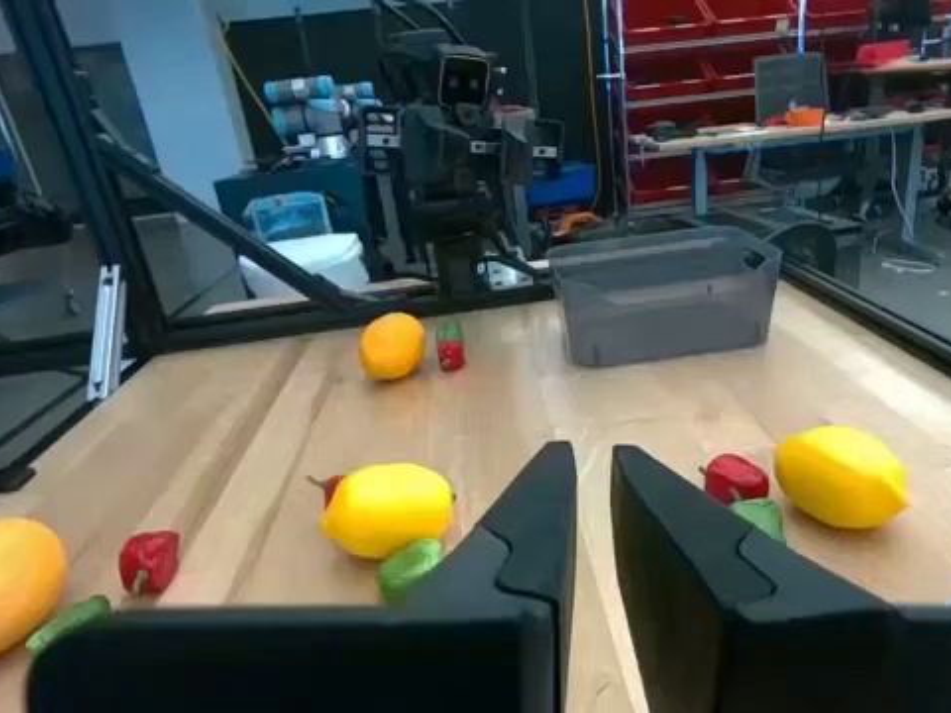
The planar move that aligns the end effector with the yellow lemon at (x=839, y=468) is 143 mm to the right and 111 mm down.
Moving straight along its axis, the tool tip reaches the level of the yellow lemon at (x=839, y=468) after 191 mm.
